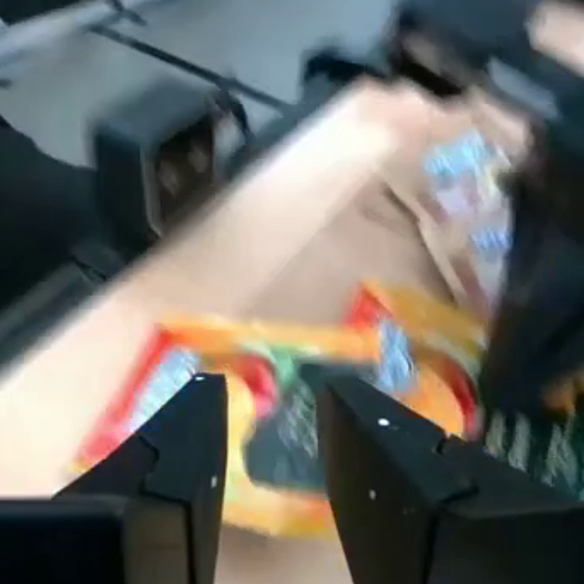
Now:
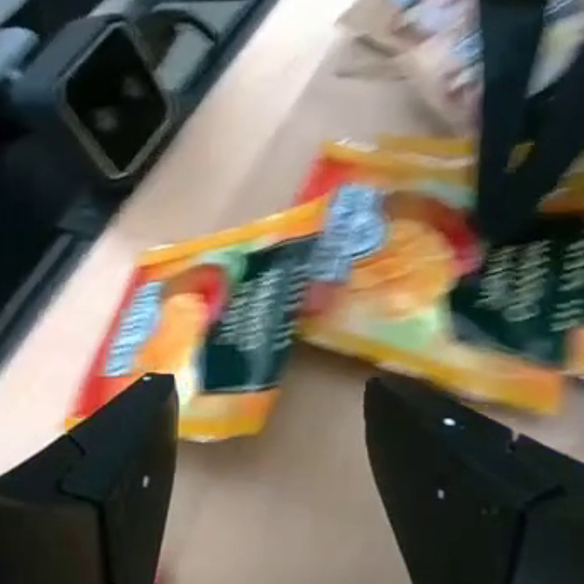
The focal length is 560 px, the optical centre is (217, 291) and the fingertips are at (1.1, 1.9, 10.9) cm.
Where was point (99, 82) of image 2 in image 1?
[177, 144]
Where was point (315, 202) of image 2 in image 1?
[358, 328]
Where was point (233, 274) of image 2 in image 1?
[284, 375]
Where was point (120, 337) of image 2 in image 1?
[146, 395]
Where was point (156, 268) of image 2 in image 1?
[188, 336]
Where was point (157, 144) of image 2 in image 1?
[187, 209]
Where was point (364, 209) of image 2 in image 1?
[398, 349]
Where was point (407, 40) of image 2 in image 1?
[431, 212]
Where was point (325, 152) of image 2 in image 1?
[363, 284]
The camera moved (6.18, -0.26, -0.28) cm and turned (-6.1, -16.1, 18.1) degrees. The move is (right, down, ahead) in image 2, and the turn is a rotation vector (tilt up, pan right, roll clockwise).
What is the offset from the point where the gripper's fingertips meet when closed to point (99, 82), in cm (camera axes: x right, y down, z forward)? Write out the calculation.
In image 1: (177, 144)
Lens distortion: small
Corrected for the turn = (177, 144) rotated by (6.1, 16.1, -18.1) degrees = (279, 73)
Shift in x = 279 - 99 = 180 px
Pixels from centre = 279 - 217 = 62 px
Depth = (focal length * move right - pixels from centre * move ahead) / shift = (560 * 6.18 - 62 * (-0.28)) / 180 = (3460.8 - (-17.36)) / 180 = 3478.16 / 180 = 19.3 cm
Right of the camera = (x - centre x) * depth / focal length = (99 - 217) * 19.3 / 560 = -4.1 cm
Down from the camera = (y - centre y) * depth / focal length = (82 - 291) * 19.3 / 560 = -7.2 cm
Offset = (right, down, depth) - fingertips = (-4.1, -7.2, 19.3) - (1.1, 1.9, 10.9) = (-5.2, -9.1, 8.4) cm
Is that point where the fingertips would close? no
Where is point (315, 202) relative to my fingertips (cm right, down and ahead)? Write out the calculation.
In image 1: (358, 328)
Lens distortion: small
Corrected for the turn = (358, 328) rotated by (6.1, 16.1, -18.1) degrees = (537, 191)
Shift in x = 537 - 315 = 222 px
Pixels from centre = 537 - 217 = 320 px
Depth = (focal length * move right - pixels from centre * move ahead) / shift = (560 * 6.18 - 320 * (-0.28)) / 222 = (3460.8 - (-89.6)) / 222 = 3550.4 / 222 = 16.0 cm
Right of the camera = (x - centre x) * depth / focal length = (315 - 217) * 16.0 / 560 = 2.8 cm
Down from the camera = (y - centre y) * depth / focal length = (202 - 291) * 16.0 / 560 = -2.5 cm
Offset = (right, down, depth) - fingertips = (2.8, -2.5, 16.0) - (1.1, 1.9, 10.9) = (1.7, -4.4, 5.1) cm
Is that point where the fingertips would close? no
